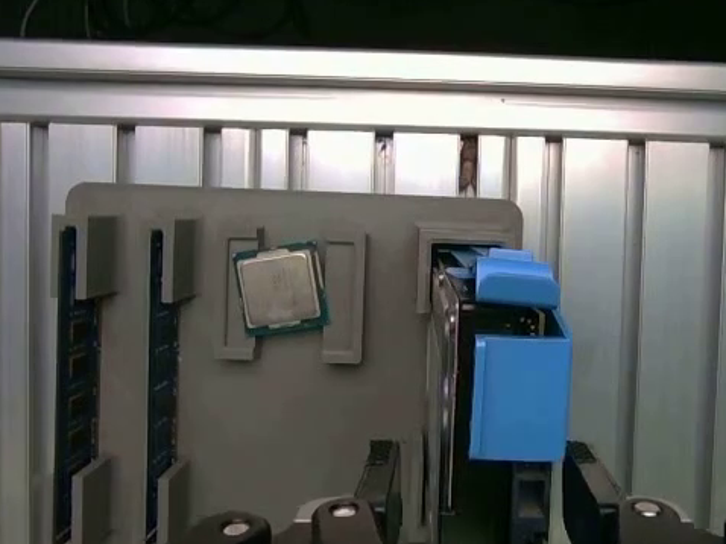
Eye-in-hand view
gripper opening for the square silver processor chip (metres): 0.033
the grey holder block @ (x=345, y=274) grip opening (metres): 0.016
the grey holder block @ (x=345, y=274) estimated length (metres): 0.058
spatial distance the grey holder block @ (x=345, y=274) to the square silver processor chip @ (x=277, y=278) (metres): 0.029
